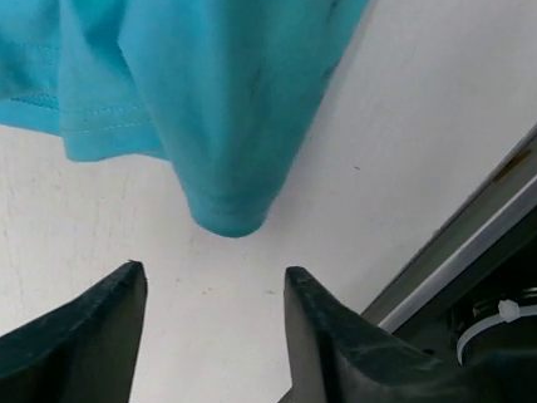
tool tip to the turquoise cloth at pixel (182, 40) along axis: 1.4 in.
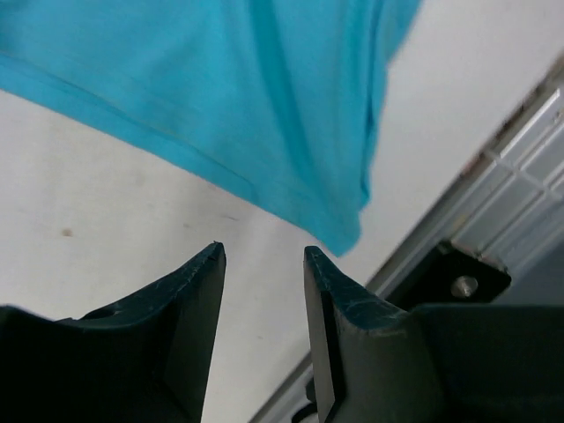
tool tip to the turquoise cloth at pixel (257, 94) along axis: 3.4 in.
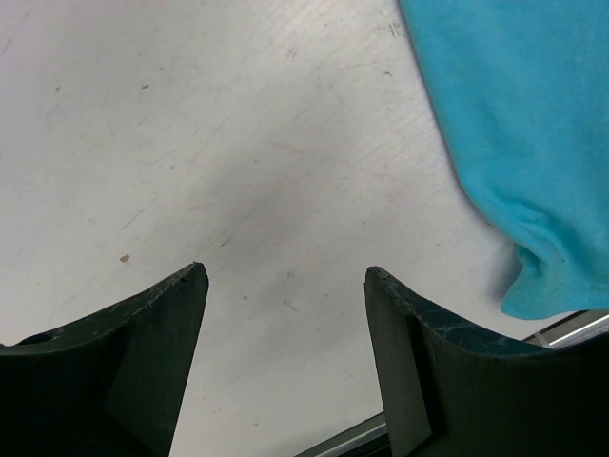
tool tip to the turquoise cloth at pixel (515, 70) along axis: 3.1 in.
